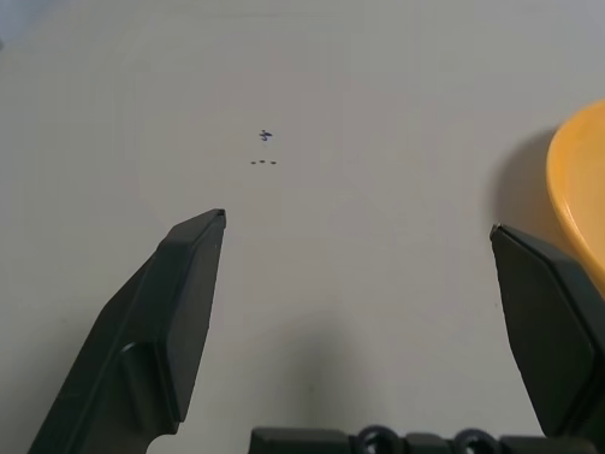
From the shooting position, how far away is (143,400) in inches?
3.35

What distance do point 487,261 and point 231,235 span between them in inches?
4.80

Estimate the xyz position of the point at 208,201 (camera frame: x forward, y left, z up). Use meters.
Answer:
(0.251, 0.049, 0.013)

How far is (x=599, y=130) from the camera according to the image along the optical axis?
9.65 inches

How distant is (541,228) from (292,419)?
0.145m

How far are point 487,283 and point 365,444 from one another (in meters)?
0.163

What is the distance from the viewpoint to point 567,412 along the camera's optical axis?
86 millimetres

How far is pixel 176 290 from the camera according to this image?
3.53 inches

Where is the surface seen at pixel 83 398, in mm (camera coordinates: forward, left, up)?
(71, 32, -25)

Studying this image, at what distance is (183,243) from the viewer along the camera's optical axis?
0.102 meters

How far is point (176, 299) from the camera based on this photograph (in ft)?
0.288

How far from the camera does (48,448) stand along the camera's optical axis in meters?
0.065

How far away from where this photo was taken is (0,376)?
0.193 metres

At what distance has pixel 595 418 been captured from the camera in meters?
0.082

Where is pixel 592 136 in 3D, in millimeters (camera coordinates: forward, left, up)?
(243, -154, 48)
